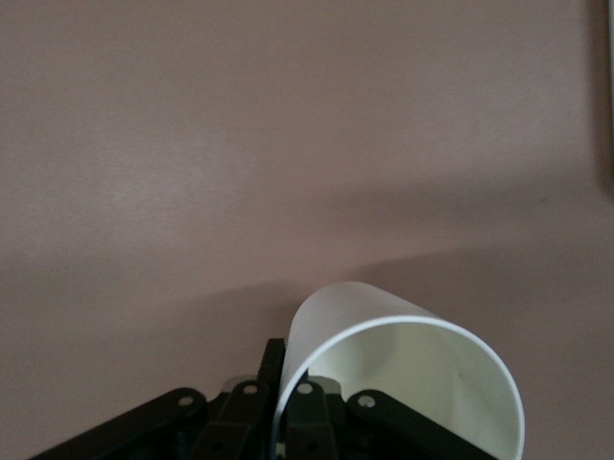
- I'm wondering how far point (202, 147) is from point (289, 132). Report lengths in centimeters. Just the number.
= 5.7
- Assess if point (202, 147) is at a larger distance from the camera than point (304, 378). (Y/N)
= Y
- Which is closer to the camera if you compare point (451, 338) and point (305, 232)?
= point (451, 338)
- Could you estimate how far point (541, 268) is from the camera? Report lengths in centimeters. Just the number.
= 25.3
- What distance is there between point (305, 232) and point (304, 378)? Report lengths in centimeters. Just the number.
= 13.3
